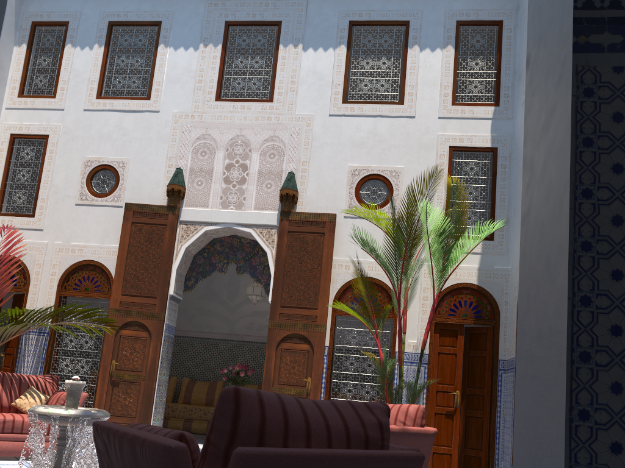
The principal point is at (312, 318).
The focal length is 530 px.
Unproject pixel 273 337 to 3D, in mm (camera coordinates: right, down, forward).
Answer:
(-386, 192, 5244)

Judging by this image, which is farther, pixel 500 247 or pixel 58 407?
pixel 500 247

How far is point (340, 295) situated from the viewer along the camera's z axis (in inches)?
209

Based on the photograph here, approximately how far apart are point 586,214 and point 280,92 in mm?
5698

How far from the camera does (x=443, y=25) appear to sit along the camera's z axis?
18.5 feet

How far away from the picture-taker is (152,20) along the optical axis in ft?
19.9

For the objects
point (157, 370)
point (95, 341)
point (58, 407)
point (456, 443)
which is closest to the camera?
point (58, 407)

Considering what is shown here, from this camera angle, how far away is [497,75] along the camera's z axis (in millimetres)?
5480

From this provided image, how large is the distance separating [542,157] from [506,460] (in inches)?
186

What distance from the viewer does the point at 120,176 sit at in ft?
19.0

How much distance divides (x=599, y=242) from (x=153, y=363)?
204 inches

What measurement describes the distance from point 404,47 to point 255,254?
2697 millimetres

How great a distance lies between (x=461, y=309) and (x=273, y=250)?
6.42 ft

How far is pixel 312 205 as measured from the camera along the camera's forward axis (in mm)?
5488

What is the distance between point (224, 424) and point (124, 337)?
14.8ft

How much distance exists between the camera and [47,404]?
176 inches

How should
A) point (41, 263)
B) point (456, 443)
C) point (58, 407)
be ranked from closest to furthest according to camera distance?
point (58, 407) → point (456, 443) → point (41, 263)

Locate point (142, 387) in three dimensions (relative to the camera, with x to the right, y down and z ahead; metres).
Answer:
(-1.69, 0.69, 5.32)

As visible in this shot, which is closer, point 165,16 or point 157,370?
point 157,370

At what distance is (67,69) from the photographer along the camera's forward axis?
6100 mm

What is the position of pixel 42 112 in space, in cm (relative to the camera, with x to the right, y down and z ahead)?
(-306, -233, 605)

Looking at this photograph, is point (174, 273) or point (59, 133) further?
point (59, 133)

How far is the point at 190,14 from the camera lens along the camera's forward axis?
19.8 ft
